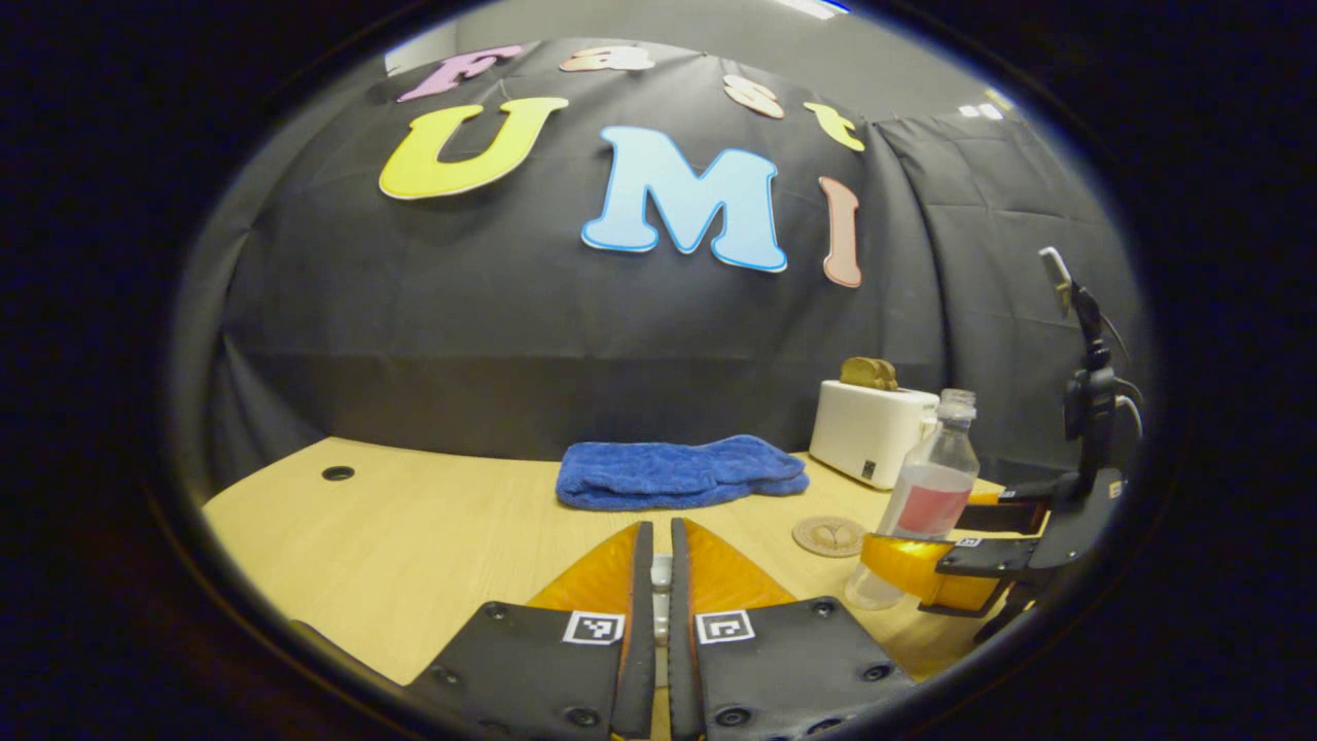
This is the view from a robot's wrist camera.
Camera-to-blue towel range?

Somewhere near 37.7cm.

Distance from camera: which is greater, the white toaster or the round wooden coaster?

the white toaster

